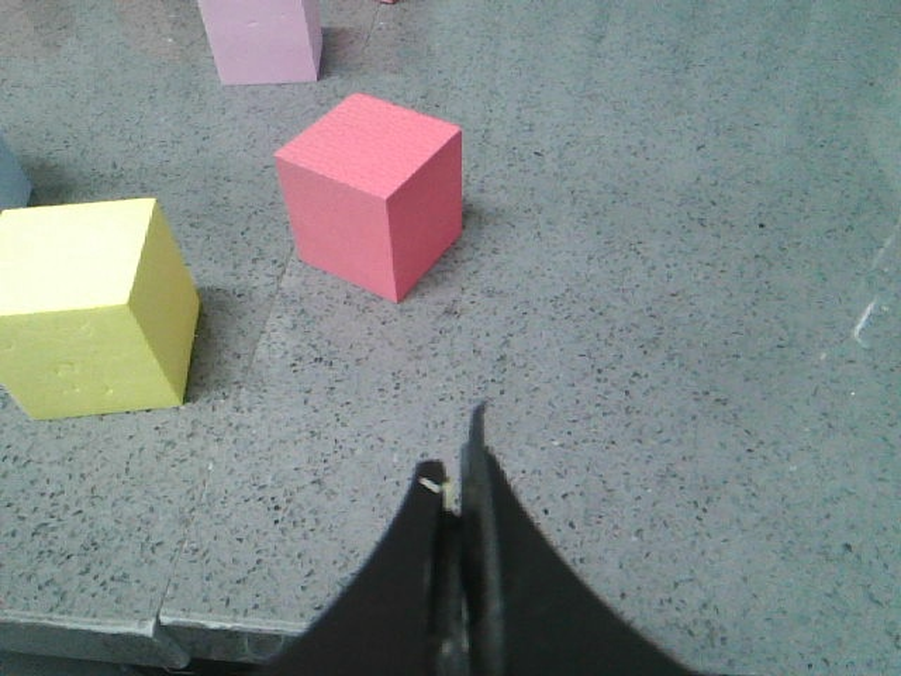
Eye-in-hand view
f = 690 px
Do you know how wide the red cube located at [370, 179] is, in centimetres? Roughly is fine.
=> around 10 cm
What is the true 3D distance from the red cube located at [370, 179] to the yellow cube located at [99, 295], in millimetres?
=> around 112 mm
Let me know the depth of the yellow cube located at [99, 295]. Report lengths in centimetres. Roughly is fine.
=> around 24 cm
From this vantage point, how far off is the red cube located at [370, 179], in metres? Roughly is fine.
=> around 0.29 m
